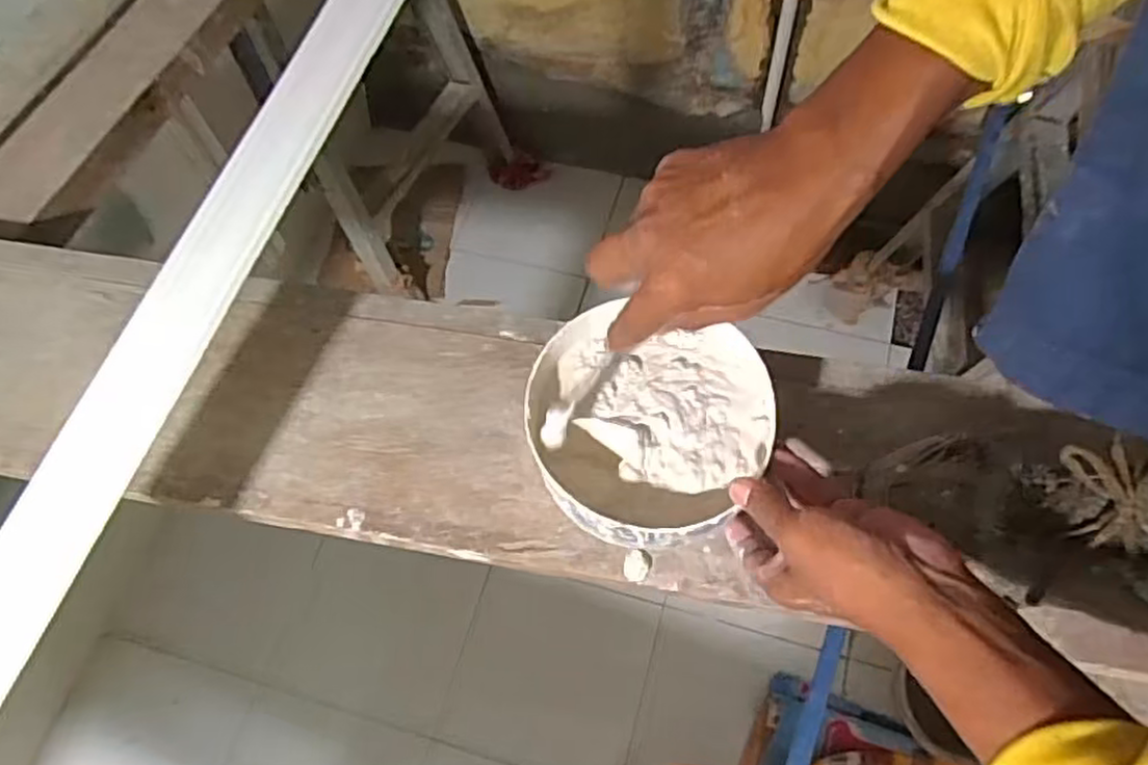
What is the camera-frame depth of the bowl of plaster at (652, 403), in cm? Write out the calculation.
Edges: (524, 425), (776, 425)
Actual size parallel to the image plane ~ 18.2 cm
Apparent size = 776 - 524 = 252 px
Focal length ~ 740 px
Distance = focal length * actual size / apparent size = 740 * 18.2 / 252 = 53.4 cm
